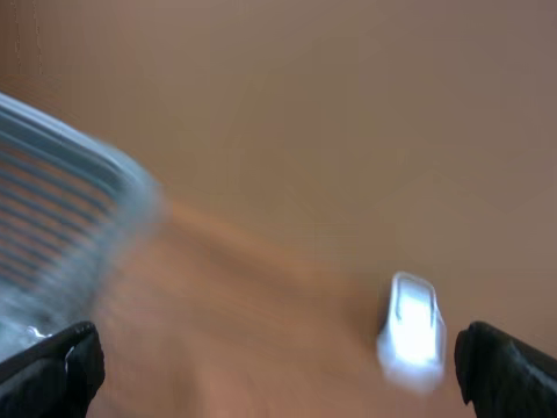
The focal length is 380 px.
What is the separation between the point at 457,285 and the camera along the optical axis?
70.8cm

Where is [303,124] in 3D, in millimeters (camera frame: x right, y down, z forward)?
(40, -135, 607)

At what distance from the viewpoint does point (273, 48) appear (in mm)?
552

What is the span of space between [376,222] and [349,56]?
290 millimetres

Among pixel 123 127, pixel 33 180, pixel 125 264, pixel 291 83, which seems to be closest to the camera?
pixel 33 180

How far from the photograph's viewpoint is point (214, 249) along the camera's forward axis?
708 millimetres

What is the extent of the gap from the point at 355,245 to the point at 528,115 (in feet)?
1.14

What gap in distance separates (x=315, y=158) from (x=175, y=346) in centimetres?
36.3

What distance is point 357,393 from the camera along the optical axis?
1.889 feet

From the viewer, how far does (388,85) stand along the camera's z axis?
0.54 m

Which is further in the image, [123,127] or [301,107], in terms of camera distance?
[123,127]

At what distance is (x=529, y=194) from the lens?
0.58 metres

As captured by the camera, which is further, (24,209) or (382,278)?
(382,278)

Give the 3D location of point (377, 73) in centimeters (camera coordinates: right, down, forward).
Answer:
(14.2, -19.3, 53.5)

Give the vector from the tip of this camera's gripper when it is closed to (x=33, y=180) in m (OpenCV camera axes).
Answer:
(-0.243, -0.062, 0.278)

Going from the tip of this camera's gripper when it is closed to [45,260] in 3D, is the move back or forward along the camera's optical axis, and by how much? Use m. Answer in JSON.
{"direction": "forward", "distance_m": 0.332}

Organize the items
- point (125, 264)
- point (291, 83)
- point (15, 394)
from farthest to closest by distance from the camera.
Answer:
1. point (125, 264)
2. point (291, 83)
3. point (15, 394)

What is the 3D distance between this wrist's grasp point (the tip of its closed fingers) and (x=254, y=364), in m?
0.50

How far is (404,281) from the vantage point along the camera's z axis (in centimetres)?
69.4

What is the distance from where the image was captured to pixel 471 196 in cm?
60.4

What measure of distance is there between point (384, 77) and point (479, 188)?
238mm

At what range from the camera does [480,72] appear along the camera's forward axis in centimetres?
50.1

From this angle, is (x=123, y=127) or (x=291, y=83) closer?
(x=291, y=83)

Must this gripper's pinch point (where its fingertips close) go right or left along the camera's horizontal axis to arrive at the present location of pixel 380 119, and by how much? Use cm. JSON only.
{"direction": "right", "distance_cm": 15.4}

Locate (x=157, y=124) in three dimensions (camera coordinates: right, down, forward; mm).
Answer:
(-215, -149, 672)

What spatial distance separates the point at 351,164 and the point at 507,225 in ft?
0.92

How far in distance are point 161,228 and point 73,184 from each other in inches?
13.66
